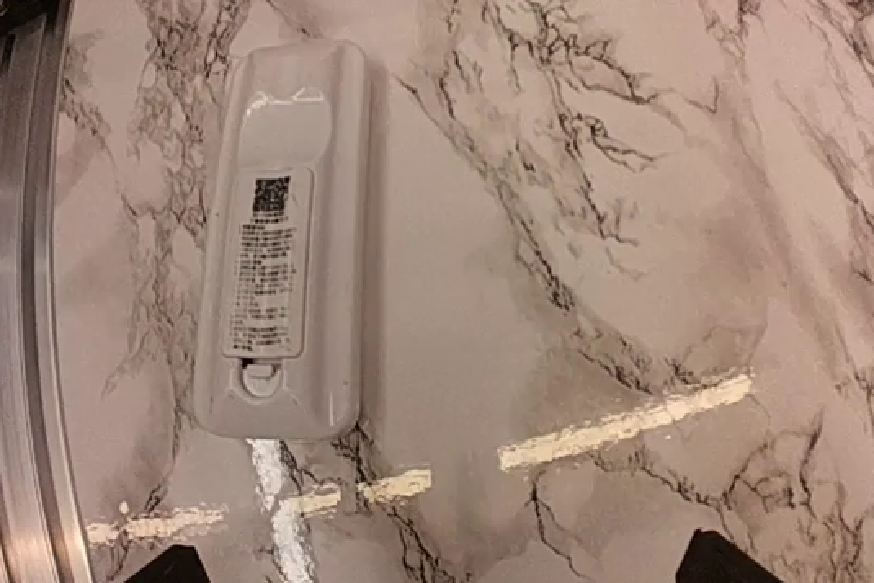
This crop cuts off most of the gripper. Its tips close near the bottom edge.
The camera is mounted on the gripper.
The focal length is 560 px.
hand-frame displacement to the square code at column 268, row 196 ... Left by 5.0 cm; up by 4.3 cm; forward by 9.3 cm.
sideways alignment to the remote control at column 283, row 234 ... Left by 4.5 cm.
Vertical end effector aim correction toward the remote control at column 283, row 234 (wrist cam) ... Up.
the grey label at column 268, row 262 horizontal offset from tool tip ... Left by 4.9 cm.
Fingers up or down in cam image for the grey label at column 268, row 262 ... Up.
